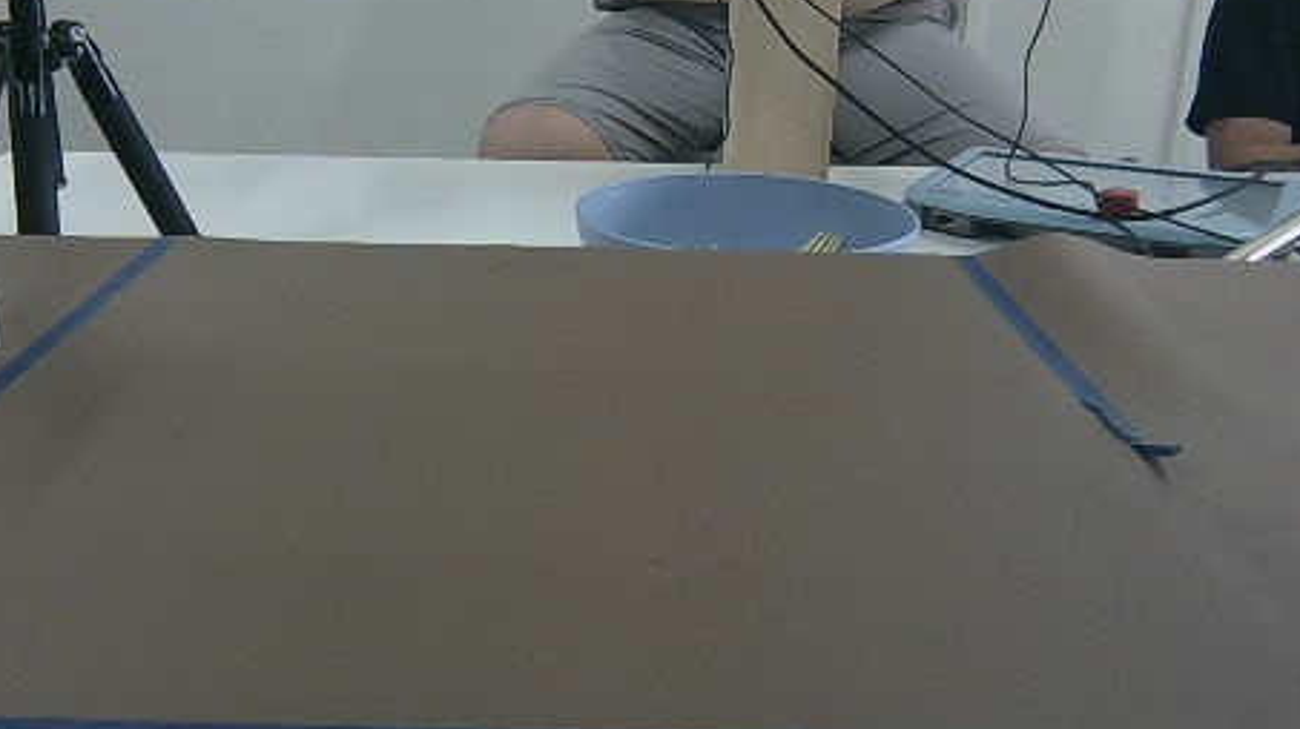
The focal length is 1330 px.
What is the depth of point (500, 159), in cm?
137.9
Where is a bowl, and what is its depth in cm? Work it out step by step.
Position in the image: (690, 210)
Edges: (578, 212), (908, 212)
Apparent size = 908 - 578 = 330 px
True size ≈ 19.5 cm
Distance from the camera = focal length * true size / apparent size = 1330 * 19.5 / 330 = 78.6 cm
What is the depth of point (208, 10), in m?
2.431
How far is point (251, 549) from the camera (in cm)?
37.7
